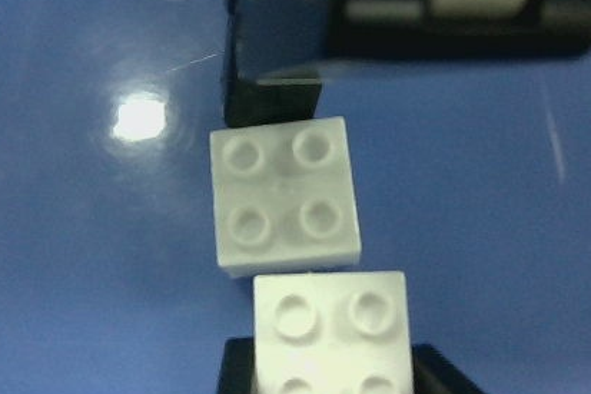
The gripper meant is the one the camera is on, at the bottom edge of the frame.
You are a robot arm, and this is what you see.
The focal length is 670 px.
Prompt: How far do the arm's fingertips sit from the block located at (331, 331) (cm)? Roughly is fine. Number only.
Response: 3

